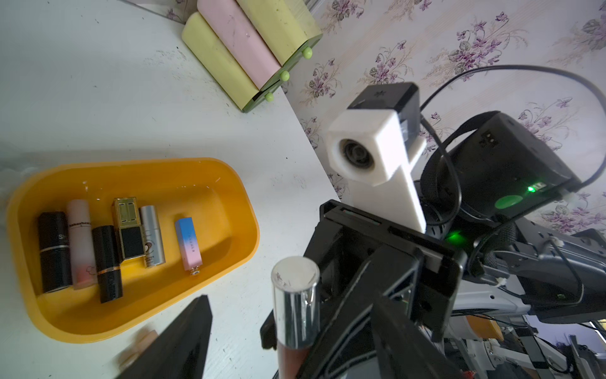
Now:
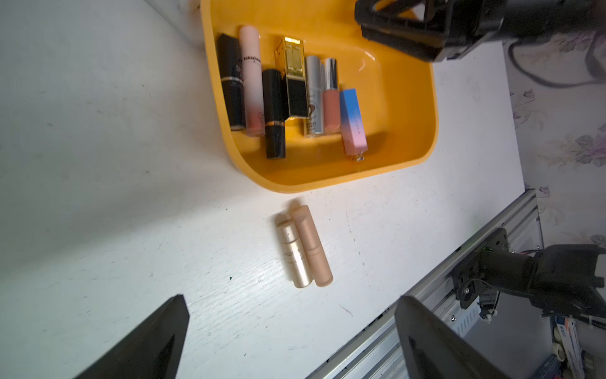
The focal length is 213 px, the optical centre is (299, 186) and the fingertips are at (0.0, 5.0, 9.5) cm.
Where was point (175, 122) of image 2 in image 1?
out of view
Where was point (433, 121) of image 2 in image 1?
[254, 226]
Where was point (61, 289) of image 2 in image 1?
out of view
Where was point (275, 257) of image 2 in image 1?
out of view
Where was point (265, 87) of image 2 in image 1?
[96, 243]
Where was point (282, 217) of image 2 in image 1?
[128, 353]
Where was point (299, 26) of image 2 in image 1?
[132, 184]
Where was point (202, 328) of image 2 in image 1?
out of view
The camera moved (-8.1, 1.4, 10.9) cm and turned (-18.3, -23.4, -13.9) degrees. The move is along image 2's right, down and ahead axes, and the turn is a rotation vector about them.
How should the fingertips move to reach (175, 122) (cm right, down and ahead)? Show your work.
Same point in image 1: out of view, so can't triangulate
Depth ≈ 18.2 cm
Right of the camera ≈ -10.6 cm
Down from the camera ≈ -5.2 cm
Offset = (right, down, depth) − fingertips = (-10.6, -5.2, 18.2) − (0.0, 5.0, 9.5) = (-10.6, -10.2, 8.7) cm
Between the fingers? no
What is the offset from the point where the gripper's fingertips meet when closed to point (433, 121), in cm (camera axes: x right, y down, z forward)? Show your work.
Same point in image 1: (254, 226)
Lens distortion: small
Without the rotation = (254, 226) rotated by (18.3, 23.4, 13.9) degrees = (342, 156)
Disparity in x = 342 − 433 = -91 px
Pixels from centre = 342 − 299 = 43 px
Depth = (focal length × move right − pixels from centre × move ahead) / disparity = (213 × (-8.1) − 43 × 10.9) / (-91) = (-1725.3 − 468.7) / (-91) = -2194 / (-91) = 24.1 cm
Right of the camera ≈ 15.2 cm
Down from the camera ≈ -7.0 cm
Offset = (right, down, depth) − fingertips = (15.2, -7.0, 24.1) − (0.0, 5.0, 9.5) = (15.2, -12.0, 14.6) cm
Between the fingers? no
